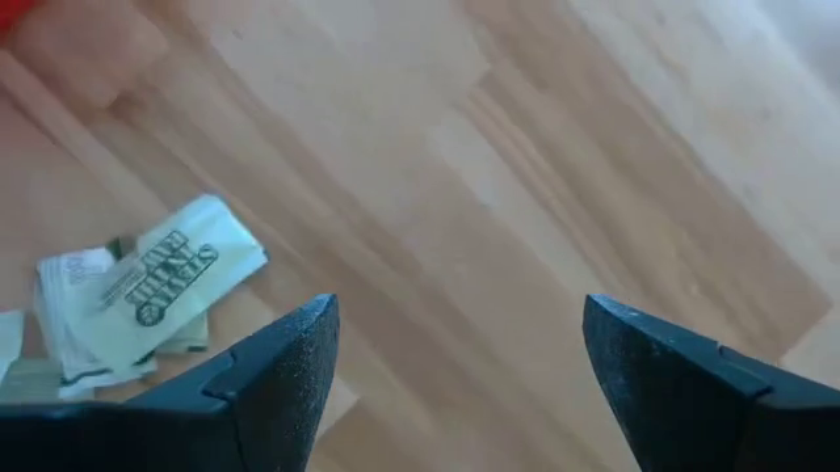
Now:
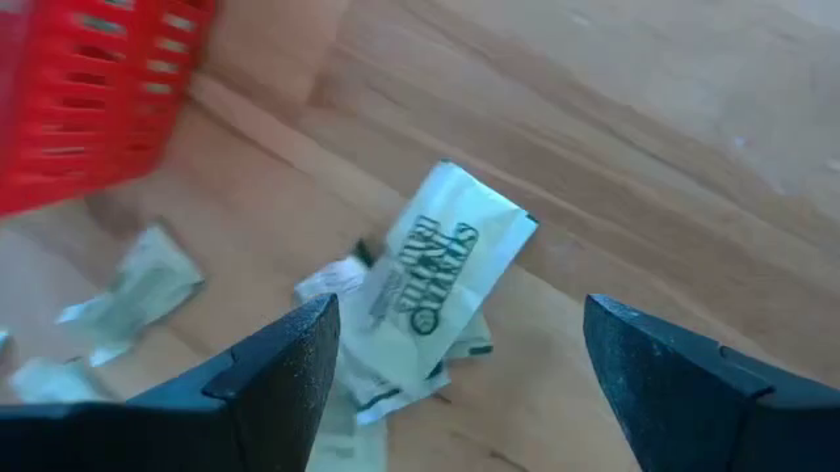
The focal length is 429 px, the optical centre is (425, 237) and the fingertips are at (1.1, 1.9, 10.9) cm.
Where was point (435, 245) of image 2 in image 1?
[179, 255]
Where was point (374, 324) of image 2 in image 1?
[101, 308]
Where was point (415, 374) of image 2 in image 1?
[127, 358]
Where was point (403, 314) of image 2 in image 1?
[132, 305]
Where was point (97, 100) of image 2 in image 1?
out of view
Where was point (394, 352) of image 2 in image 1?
[113, 336]
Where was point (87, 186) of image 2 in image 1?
out of view
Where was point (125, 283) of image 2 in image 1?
out of view
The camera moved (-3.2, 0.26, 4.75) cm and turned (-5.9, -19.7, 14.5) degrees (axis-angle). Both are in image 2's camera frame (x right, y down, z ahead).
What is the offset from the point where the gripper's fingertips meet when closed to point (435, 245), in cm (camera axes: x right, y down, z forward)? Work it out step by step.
In image 1: (179, 255)
Lens distortion: small
Corrected for the turn = (179, 255) rotated by (5.9, 19.7, -14.5) degrees = (353, 248)
Parallax in x = 353 − 435 = -82 px
Pixels from centre = 353 − 425 = -72 px
Depth = (focal length × move right − pixels from centre × move ahead) ÷ parallax = (429 × (-3.2) − (-72) × 4.75) ÷ (-82) = (-1372.8 − (-342)) ÷ (-82) = -1030.8 ÷ (-82) = 12.6 cm
Right of the camera = (x − centre x) × depth ÷ focal length = (435 − 425) × 12.6 ÷ 429 = 0.3 cm
Down from the camera = (y − centre y) × depth ÷ focal length = (245 − 237) × 12.6 ÷ 429 = 0.2 cm
From the fingertips = (right, down, depth) − fingertips = (0.3, 0.2, 12.6) − (1.1, 1.9, 10.9) = (-0.8, -1.7, 1.7) cm
Would the fingertips close on that exact spot? no
